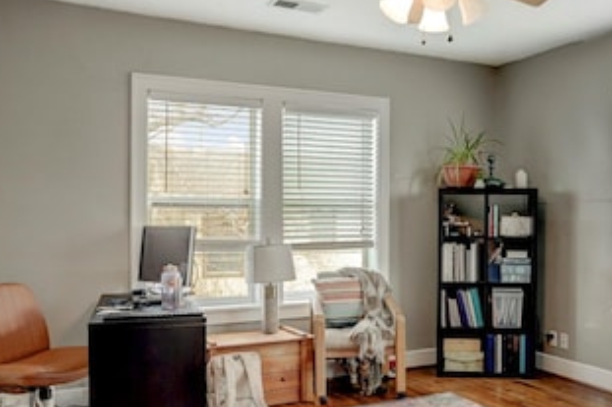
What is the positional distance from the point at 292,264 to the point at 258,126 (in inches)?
45.1

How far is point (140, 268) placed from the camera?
14.9ft

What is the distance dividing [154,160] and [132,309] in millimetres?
1703

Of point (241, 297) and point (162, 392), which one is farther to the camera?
point (241, 297)

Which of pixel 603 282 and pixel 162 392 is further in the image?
pixel 603 282

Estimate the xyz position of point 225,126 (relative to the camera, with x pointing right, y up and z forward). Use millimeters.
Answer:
(-563, 548, 5115)

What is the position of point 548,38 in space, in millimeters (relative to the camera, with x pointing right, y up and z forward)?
(1848, 1261, 5001)

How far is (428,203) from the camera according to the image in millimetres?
5711

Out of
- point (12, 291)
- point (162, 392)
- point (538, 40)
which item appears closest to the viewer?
point (162, 392)

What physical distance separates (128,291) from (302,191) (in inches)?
57.7

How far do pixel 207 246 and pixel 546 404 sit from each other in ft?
8.71

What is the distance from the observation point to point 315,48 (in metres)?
5.40

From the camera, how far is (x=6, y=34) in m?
4.63

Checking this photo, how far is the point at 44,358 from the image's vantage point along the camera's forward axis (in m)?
3.81

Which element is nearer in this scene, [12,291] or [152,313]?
[152,313]

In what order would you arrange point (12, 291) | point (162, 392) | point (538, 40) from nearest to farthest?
point (162, 392), point (12, 291), point (538, 40)

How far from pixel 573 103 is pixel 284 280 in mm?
2634

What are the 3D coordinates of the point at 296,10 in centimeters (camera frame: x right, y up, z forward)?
(-4, 127, 465)

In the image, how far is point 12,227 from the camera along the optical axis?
4566 millimetres

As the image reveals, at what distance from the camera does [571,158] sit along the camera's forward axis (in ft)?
16.6

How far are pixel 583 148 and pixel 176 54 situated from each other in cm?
307

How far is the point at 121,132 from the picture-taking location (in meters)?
4.84

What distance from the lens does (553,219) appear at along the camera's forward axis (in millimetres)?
5240
